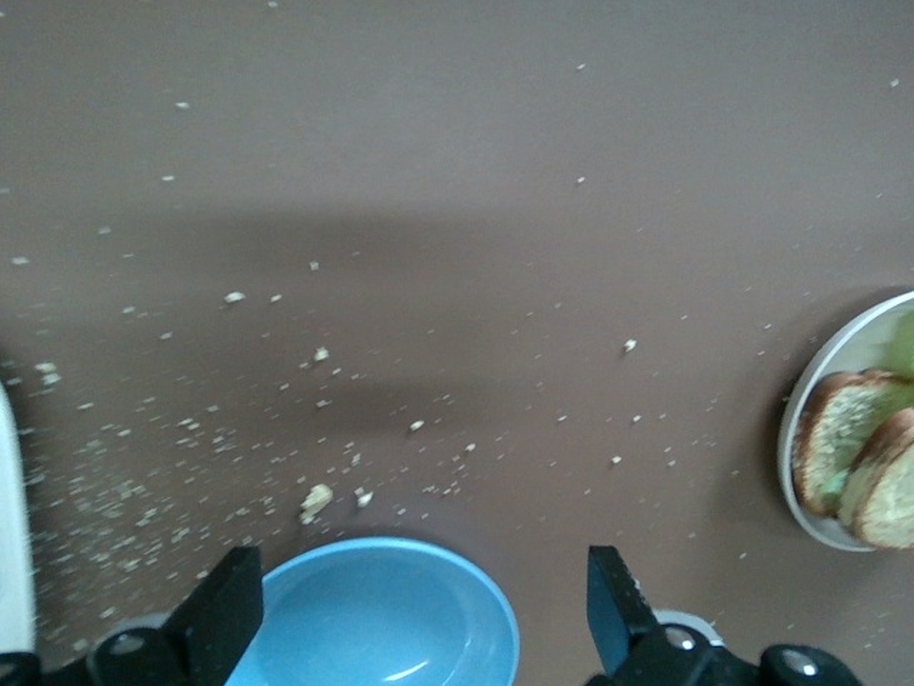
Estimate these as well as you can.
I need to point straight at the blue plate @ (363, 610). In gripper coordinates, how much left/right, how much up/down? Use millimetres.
Move the gripper 54 millimetres to the left and 124 millimetres down.
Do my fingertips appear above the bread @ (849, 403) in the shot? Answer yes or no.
No.
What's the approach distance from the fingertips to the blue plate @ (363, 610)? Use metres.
Estimated 0.182 metres.
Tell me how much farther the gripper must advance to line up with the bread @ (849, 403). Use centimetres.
20.5 centimetres from the fingertips.
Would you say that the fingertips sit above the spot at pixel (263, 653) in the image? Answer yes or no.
Yes.
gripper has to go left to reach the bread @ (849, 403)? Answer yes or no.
no
